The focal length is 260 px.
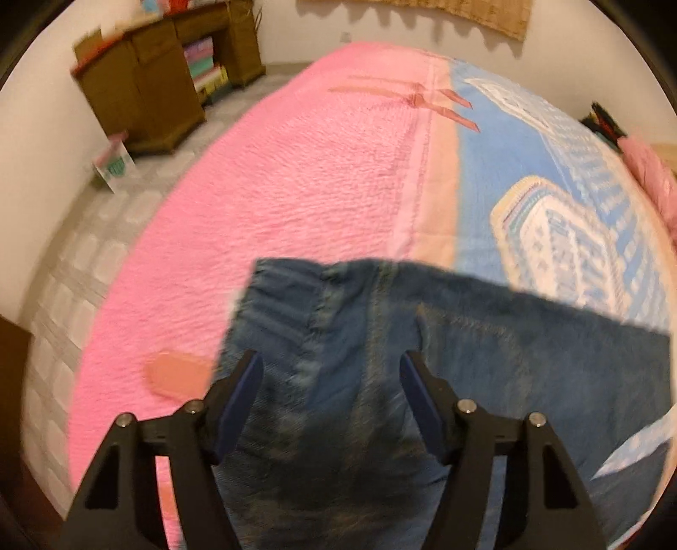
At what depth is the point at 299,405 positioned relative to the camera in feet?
0.51

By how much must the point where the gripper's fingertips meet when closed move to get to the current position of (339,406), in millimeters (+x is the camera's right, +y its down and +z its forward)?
(6, 43, 28)

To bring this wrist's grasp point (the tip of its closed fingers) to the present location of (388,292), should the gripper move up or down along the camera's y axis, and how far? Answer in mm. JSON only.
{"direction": "up", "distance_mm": 32}

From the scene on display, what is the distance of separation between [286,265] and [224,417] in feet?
0.43

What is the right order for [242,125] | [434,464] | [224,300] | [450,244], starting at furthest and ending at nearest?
1. [242,125]
2. [450,244]
3. [224,300]
4. [434,464]

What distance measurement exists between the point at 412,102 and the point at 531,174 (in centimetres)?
23.6

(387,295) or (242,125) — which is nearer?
(387,295)

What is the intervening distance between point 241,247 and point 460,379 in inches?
8.45

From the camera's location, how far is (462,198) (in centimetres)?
25.8

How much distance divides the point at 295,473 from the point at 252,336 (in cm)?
9.6

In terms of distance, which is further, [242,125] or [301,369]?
[242,125]

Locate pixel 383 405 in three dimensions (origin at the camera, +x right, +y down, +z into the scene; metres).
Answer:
(0.036, 0.079, 0.162)

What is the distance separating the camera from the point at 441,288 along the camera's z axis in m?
0.21

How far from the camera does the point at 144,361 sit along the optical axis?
180 millimetres

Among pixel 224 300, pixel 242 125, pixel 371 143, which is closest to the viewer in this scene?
pixel 224 300

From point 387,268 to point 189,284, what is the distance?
17.2cm

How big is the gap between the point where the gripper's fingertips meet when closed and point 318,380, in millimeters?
37

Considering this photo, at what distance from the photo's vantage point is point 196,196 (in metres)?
0.26

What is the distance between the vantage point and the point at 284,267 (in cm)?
18.6

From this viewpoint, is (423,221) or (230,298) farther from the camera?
(423,221)

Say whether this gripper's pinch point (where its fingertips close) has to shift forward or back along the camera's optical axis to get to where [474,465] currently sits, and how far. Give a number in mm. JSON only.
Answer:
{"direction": "back", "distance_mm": 84}

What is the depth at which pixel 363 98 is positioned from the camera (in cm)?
32.9

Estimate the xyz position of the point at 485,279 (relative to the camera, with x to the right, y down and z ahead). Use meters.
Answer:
(0.150, -0.010, 0.220)

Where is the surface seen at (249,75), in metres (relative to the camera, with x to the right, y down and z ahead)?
(-0.598, -1.567, 1.345)

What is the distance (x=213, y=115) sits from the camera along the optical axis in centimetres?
123.6

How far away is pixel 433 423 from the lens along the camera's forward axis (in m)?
0.07

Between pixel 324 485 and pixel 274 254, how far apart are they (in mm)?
182
